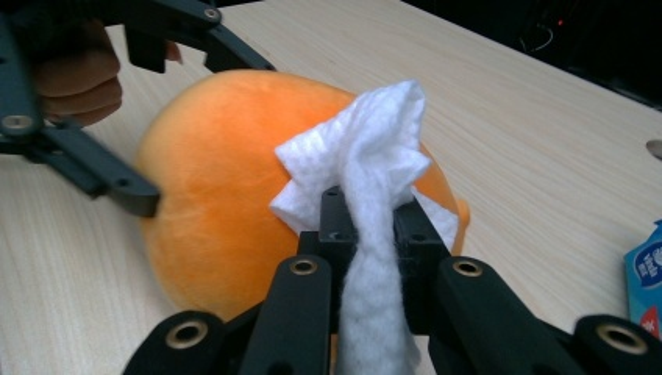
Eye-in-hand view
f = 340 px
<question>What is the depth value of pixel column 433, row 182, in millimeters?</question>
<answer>132 millimeters</answer>
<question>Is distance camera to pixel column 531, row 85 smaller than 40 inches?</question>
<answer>yep</answer>
